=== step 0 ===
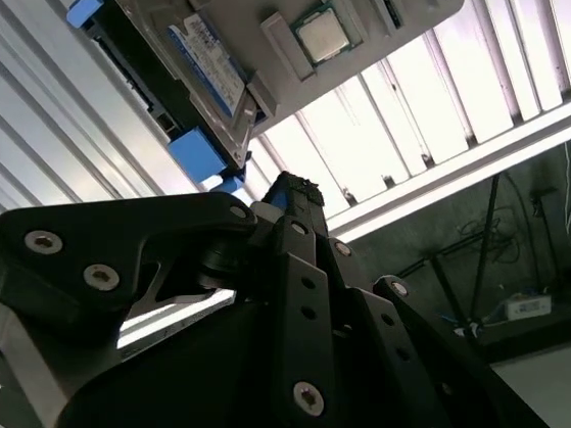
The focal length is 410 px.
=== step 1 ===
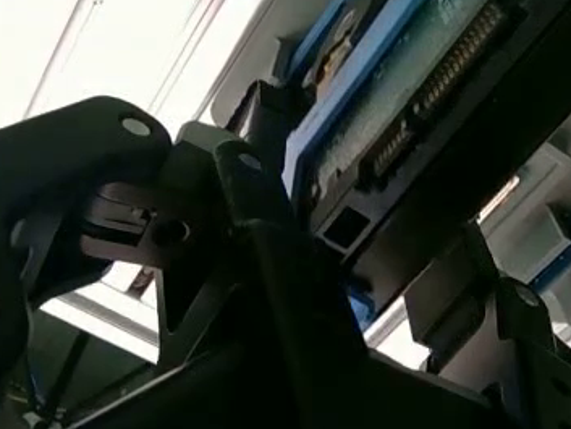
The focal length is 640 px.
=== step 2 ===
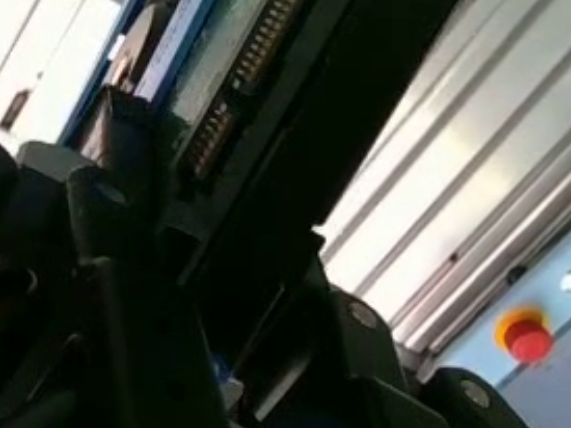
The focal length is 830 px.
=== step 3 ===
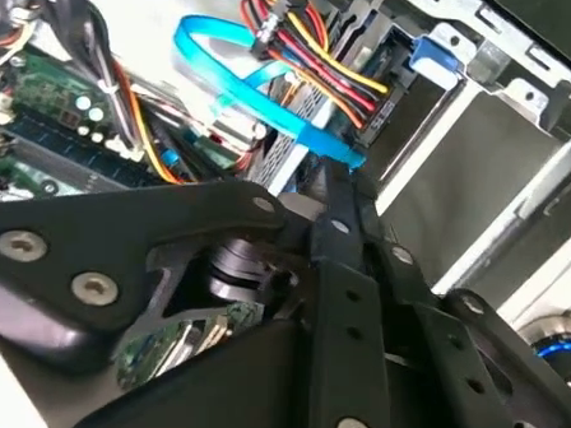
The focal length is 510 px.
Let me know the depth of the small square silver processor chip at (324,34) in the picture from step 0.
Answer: Roughly 12.3 in.
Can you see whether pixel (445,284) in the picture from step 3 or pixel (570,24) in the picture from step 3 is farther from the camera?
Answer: Pixel (445,284) in the picture from step 3, by depth.
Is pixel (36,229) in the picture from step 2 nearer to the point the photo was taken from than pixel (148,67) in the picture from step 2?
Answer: Yes
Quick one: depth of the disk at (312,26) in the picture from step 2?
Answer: 4.4 in from the camera.
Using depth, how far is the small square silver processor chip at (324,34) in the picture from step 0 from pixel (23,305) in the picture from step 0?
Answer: approx 11.7 in
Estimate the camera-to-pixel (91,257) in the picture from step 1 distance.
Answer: Around 3.9 in.
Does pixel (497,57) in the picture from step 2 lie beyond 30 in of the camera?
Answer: No
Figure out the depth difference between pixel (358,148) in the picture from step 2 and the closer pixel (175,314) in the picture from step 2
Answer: About 0.8 in further away.
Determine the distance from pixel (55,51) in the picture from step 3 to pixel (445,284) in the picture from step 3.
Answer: Just about 10.3 in.
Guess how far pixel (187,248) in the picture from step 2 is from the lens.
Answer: Looks like 4.6 in.
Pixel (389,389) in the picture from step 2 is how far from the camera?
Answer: It's 4.1 in away.
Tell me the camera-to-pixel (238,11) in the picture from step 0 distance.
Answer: Its depth is about 12.2 in.
